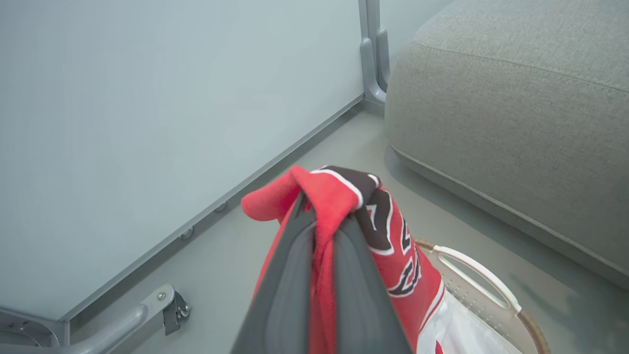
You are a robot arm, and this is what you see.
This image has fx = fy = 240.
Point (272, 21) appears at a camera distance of 476 mm.
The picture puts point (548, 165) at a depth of 299 mm.
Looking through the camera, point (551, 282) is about 397 mm away.
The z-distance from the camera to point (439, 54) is 363 mm.
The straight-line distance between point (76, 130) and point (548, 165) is 675 mm.
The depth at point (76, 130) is 347 mm.
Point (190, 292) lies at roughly 522 mm from the camera.
